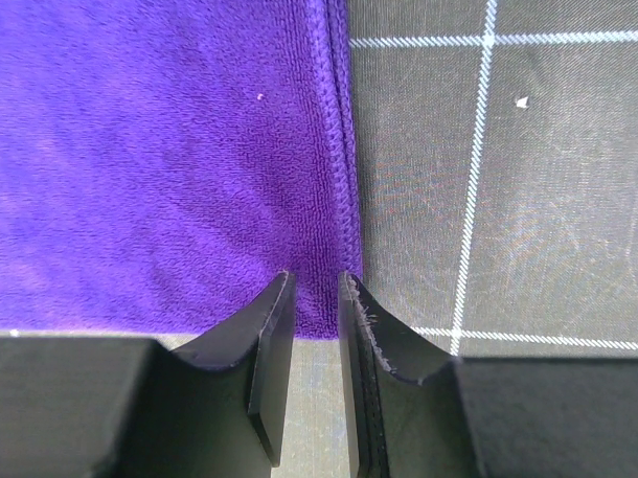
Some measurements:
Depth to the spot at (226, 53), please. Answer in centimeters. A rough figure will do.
14 centimeters
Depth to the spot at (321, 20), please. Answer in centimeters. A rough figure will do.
13 centimeters
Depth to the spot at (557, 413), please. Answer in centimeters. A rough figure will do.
3 centimeters
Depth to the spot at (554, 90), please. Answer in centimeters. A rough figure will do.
13 centimeters
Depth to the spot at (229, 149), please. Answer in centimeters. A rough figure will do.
15 centimeters
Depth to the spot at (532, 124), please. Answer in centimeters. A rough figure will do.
14 centimeters
